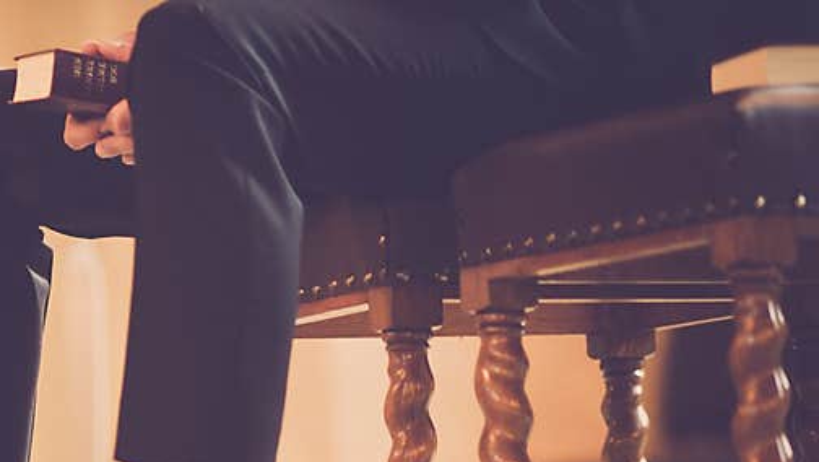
(1) Compute the depth of the small black book near (69, 82) in camera coordinates. [centimeters]
Solution: 248
(2) Give the depth of the point at (8, 230) relative to the camera. [centimeters]
Solution: 257
(3) Distance of the point at (8, 230) relative to the small black book near (69, 82) in centimeters?
Solution: 15
(4) 430 centimeters: is the point at (634, 132) farther than that from the camera? Write 1 for yes and 0 for no.
Solution: 0
(5) Compute the depth of the point at (12, 409) in camera coordinates. [centimeters]
Solution: 254
